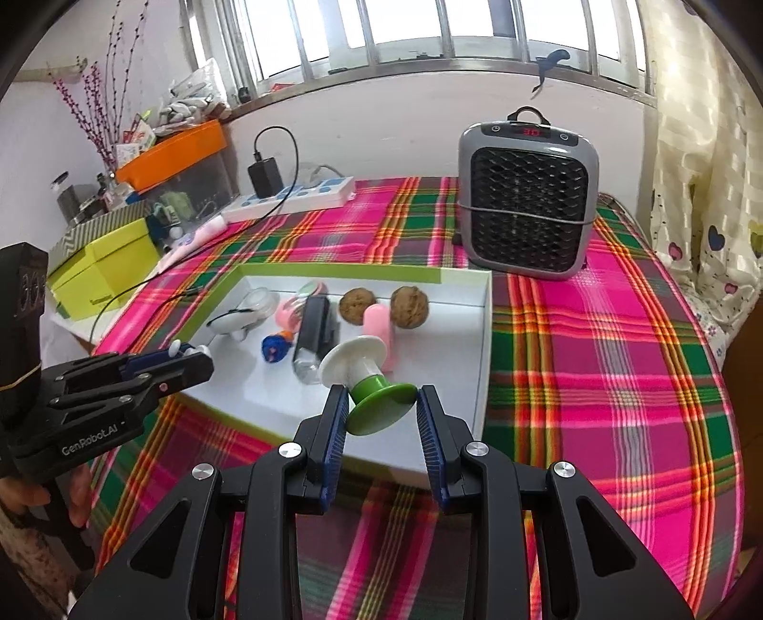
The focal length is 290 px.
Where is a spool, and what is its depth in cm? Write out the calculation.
Position in the image: (353, 362)
Opposite edges: (336, 346), (392, 424)
Size in pixels = √((392 - 336)² + (424 - 346)²) = 96 px
Real size ≈ 4.1 cm
Distance from the camera = focal length · real size / size in pixels = 290 · 4.1 / 96 = 12.4 cm
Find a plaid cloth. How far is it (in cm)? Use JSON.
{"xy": [605, 377], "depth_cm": 15.7}
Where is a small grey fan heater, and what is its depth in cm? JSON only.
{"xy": [528, 190], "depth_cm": 18.3}
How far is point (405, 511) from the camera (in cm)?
12.9
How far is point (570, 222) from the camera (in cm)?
17.9
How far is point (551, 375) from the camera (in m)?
0.170
